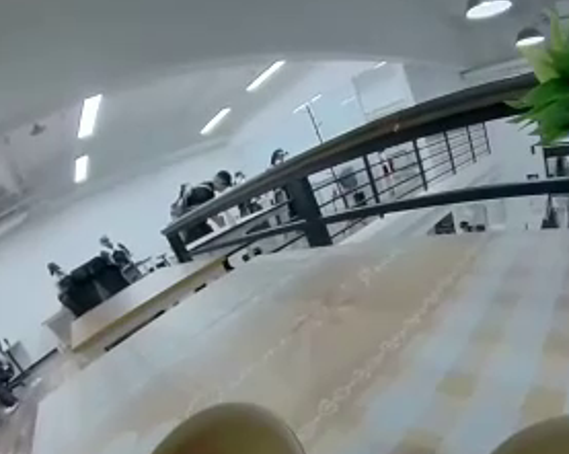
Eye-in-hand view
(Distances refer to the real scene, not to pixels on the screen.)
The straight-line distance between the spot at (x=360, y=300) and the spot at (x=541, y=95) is 332 millimeters.
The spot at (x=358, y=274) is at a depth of 544 millimeters.
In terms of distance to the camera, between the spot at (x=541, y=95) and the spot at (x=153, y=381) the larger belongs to the spot at (x=153, y=381).
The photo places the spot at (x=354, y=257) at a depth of 645 millimeters.
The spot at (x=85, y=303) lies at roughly 2731 millimeters from the camera.
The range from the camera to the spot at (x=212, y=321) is 615 millimeters.
